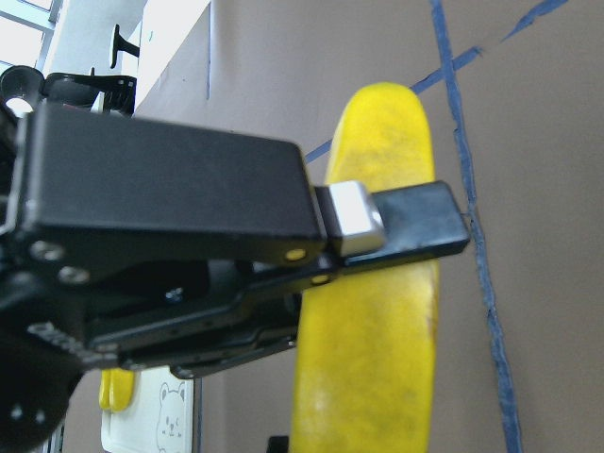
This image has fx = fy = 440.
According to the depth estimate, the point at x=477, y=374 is 26cm from the camera.
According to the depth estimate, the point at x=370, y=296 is 12cm from the camera.
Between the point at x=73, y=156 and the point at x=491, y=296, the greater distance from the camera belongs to the point at x=491, y=296.
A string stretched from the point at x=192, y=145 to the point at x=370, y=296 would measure 6cm.
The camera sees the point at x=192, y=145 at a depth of 10cm.
